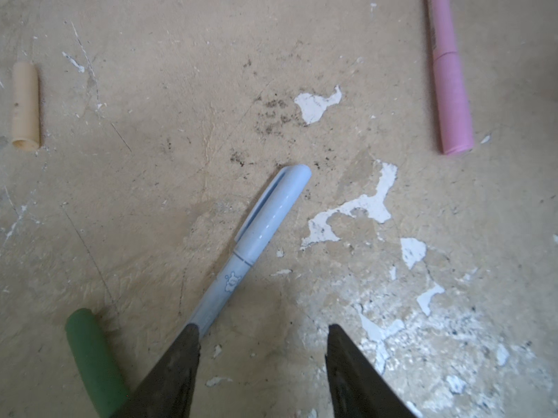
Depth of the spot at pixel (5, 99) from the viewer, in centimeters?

Estimated at 15.0 cm.

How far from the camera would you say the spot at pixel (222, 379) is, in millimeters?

Roughly 117 mm from the viewpoint.

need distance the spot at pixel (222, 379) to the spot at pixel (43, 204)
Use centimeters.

Roughly 14.4 cm.

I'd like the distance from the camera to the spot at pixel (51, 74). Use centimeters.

The depth is 15.5 cm.

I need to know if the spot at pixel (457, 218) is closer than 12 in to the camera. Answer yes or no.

yes

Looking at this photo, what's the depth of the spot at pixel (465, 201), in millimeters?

That's 138 mm.

